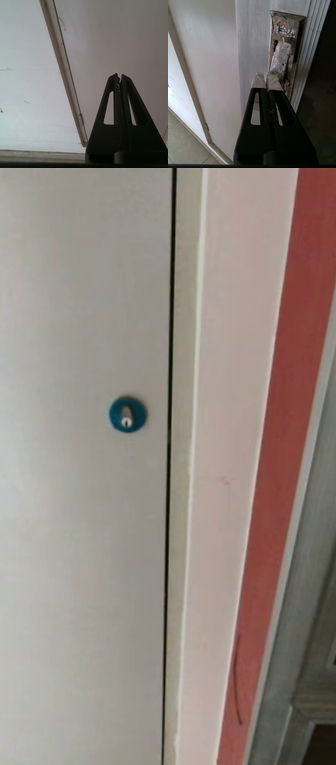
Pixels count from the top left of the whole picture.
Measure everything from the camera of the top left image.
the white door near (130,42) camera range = 0.551 m
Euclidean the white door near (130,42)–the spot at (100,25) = 0.128 m
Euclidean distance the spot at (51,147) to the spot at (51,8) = 0.919 m
